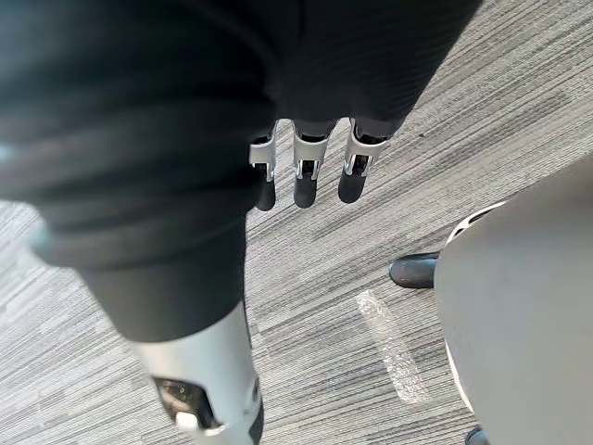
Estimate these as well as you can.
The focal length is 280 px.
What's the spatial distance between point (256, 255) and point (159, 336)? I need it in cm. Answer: About 65.4 cm apart.
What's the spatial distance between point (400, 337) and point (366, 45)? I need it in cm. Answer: About 59.2 cm apart.
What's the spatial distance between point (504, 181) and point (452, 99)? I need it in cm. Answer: About 19.1 cm apart.
